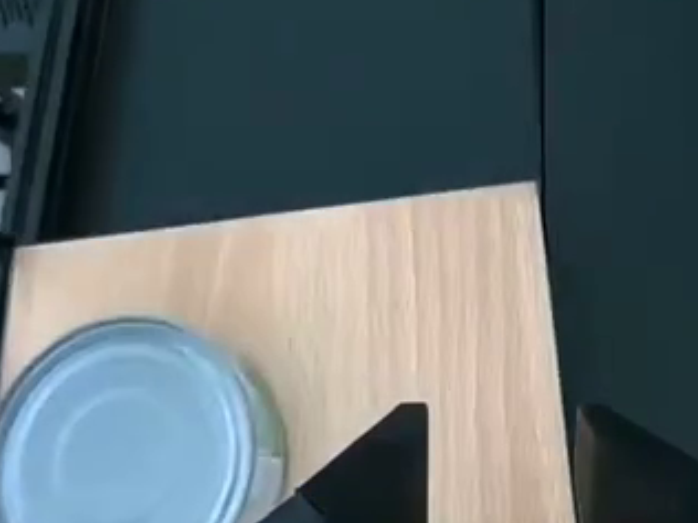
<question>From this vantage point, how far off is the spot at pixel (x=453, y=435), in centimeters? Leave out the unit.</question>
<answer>21.9</answer>
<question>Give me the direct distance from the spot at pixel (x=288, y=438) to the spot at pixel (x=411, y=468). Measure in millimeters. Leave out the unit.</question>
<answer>158</answer>
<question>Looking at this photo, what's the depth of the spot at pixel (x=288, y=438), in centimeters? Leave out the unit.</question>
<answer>23.3</answer>
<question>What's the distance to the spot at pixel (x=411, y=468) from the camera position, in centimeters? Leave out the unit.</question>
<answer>8.1</answer>
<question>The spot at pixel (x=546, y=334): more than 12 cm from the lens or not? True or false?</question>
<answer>True.</answer>
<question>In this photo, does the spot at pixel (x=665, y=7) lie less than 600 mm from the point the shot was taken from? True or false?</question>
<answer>True.</answer>
